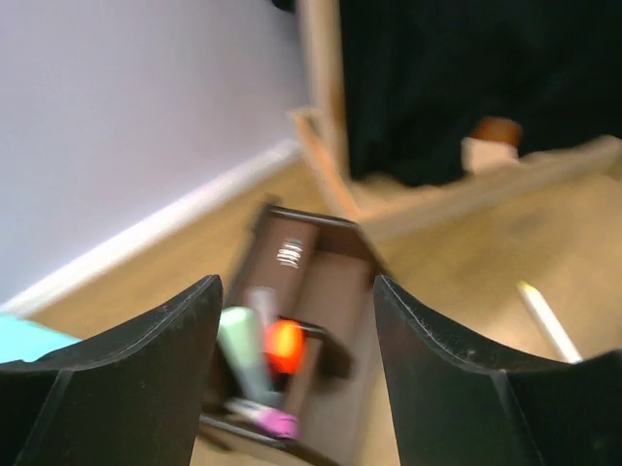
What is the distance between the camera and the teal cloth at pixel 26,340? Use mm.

426 mm

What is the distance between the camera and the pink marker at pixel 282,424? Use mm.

223 mm

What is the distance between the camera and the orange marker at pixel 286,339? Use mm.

252 mm

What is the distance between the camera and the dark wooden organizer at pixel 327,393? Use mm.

329 mm

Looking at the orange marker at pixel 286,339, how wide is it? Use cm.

2.4 cm

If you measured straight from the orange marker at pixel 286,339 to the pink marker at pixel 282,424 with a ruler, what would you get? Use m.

0.052 m

